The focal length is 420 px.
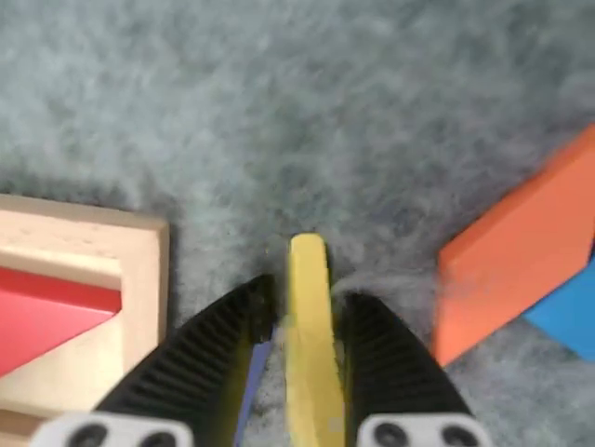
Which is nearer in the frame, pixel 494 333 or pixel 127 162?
pixel 127 162

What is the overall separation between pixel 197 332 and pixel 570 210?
0.305ft

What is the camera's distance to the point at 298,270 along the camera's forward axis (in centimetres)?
11.0

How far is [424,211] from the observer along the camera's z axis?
0.358 feet

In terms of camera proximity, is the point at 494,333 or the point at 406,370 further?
the point at 494,333

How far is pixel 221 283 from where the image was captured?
0.394 feet

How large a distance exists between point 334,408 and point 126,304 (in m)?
0.060

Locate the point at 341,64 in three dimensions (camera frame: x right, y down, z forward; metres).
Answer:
(0.008, -0.036, 0.094)

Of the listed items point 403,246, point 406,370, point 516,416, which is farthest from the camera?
point 516,416

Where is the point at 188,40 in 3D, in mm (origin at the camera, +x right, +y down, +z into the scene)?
(-26, -40, 93)

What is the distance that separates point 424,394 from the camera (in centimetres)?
8.5

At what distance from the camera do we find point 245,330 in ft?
0.351

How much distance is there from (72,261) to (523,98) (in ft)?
0.402

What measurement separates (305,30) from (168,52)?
0.101 feet

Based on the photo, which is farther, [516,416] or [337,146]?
[516,416]

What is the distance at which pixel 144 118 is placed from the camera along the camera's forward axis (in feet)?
0.328

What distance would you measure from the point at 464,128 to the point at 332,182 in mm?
34

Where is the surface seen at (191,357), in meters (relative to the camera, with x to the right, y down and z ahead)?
(-0.026, 0.030, 0.094)

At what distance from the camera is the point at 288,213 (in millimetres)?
110

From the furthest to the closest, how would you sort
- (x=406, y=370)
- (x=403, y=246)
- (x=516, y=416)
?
(x=516, y=416), (x=403, y=246), (x=406, y=370)

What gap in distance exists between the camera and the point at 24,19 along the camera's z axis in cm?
9.1

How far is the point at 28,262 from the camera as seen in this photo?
11.7cm

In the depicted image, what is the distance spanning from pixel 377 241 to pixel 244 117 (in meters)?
0.047
